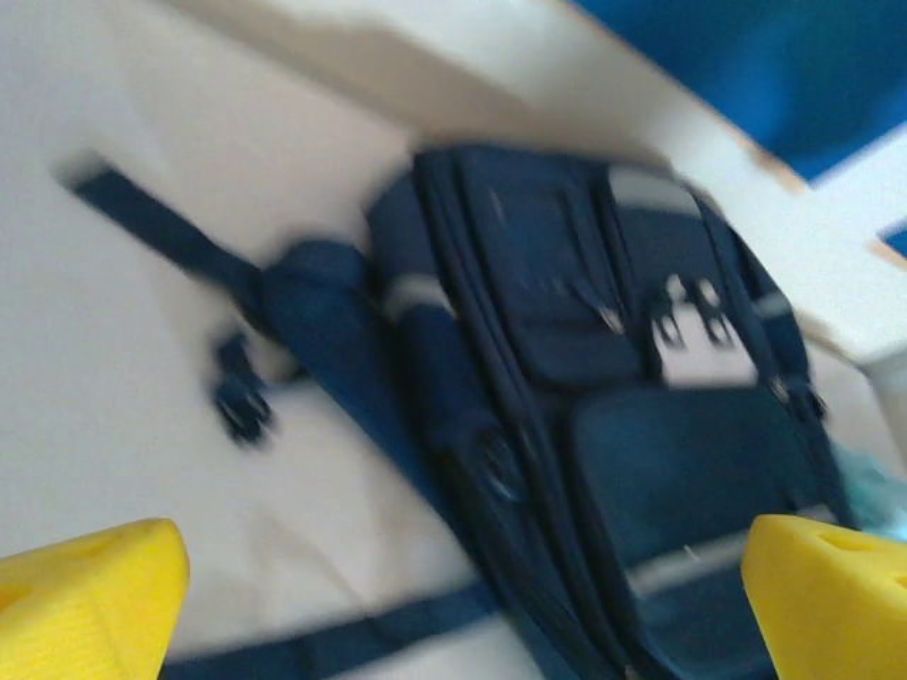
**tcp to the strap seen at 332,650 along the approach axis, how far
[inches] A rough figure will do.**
approx. 3 inches

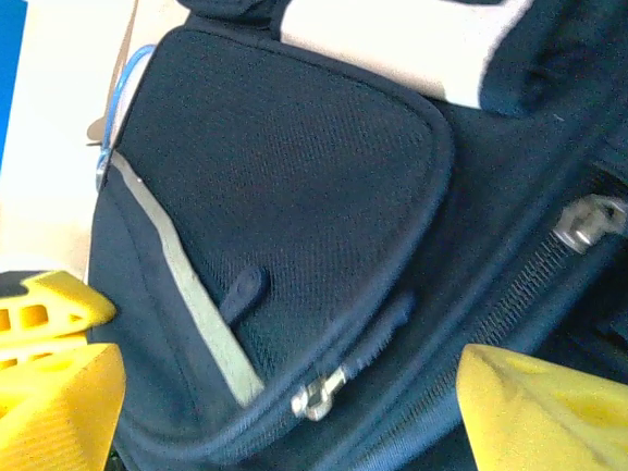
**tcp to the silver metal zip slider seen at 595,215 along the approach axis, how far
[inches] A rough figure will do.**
approx. 1 inch

